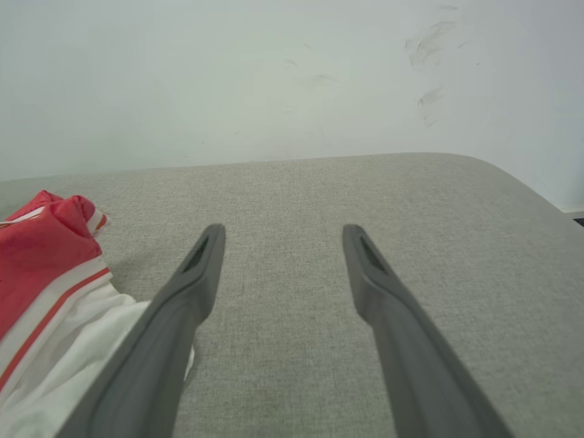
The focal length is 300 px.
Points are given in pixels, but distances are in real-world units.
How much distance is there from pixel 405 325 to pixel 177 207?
0.267 meters

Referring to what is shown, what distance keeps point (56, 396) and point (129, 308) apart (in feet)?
0.174

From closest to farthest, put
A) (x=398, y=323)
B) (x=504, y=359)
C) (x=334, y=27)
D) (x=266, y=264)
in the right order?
(x=398, y=323) → (x=504, y=359) → (x=266, y=264) → (x=334, y=27)

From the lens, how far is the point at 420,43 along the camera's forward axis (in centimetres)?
49.3

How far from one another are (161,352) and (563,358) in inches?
8.61

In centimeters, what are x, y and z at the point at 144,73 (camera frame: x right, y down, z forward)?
(-24.9, -24.7, 48.4)

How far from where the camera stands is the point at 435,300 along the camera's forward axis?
0.202m

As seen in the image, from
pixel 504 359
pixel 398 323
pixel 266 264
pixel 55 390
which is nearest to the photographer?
pixel 398 323

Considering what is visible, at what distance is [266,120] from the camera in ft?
1.794

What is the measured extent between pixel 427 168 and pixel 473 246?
146 millimetres

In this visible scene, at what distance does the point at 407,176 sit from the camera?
0.346 m

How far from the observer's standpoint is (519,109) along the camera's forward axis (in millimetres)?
567

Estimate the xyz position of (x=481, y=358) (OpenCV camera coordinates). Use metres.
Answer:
(0.108, 0.079, 0.170)

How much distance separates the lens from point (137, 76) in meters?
0.486

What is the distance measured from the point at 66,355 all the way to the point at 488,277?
274 millimetres

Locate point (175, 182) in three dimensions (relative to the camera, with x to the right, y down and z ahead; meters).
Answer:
(-0.139, -0.044, 0.348)

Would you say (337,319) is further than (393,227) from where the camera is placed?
No

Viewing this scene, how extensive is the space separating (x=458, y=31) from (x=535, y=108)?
230 millimetres

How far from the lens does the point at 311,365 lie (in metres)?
0.166

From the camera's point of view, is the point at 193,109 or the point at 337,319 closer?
the point at 337,319

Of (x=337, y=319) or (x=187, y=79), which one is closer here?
(x=337, y=319)

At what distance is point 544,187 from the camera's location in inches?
26.43

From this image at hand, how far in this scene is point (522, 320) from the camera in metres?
0.189
